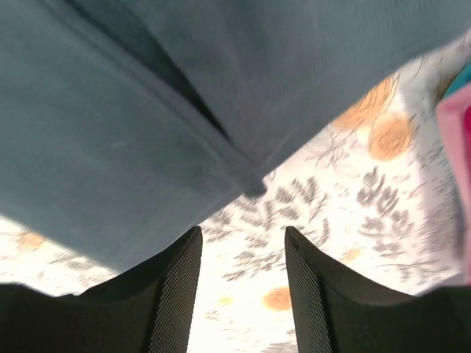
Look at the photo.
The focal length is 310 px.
1. Distance the end effector must still advance to draw even with the floral-print cloth at 368,190?
(a) 7.7 centimetres (b) 3.3 centimetres (c) 5.0 centimetres (d) 11.8 centimetres
(c)
2. What direction, left or right, puts the gripper in line with the floral-print cloth at 368,190?
(a) right (b) left
(a)
